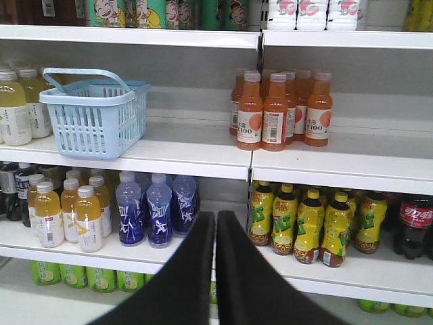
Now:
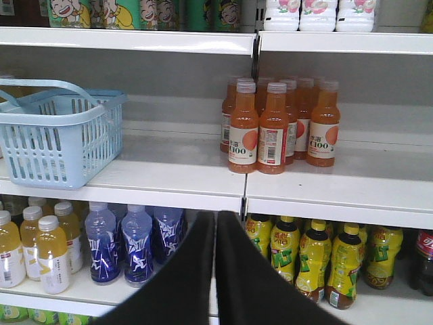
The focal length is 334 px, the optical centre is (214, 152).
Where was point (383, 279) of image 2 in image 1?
[370, 244]
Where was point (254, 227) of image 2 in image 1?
[258, 198]
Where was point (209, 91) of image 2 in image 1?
[220, 83]
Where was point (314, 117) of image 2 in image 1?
[311, 103]
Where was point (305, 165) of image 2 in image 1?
[303, 145]
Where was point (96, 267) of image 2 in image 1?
[124, 231]
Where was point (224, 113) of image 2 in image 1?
[233, 101]
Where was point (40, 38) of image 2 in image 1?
[87, 35]
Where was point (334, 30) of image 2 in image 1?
[325, 28]
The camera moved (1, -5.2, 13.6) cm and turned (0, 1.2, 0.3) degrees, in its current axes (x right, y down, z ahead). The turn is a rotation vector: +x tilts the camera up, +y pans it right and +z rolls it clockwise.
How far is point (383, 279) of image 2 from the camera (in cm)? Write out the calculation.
Match in image 1: (370, 244)
Lens distortion: small
Without the rotation = (370, 244) rotated by (0, -1.2, -0.3) degrees = (362, 242)
Parallax in y = 242 − 279 = -37 px
Pixels from centre = 242 − 152 = 90 px
Depth = (focal length × move down − pixels from centre × move ahead) ÷ parallax = (334 × (-5.2) − 90 × 13.6) ÷ (-37) = (-1736.8 − 1224) ÷ (-37) = -2960.8 ÷ (-37) = 80.0 cm
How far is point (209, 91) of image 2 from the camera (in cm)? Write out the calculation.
Match in image 1: (220, 83)
Lens distortion: small
Without the rotation = (220, 83) rotated by (0, -1.2, -0.3) degrees = (213, 83)
Parallax in y = 83 − 91 = -8 px, too small to triangulate
Depth ≈ 93.2 cm
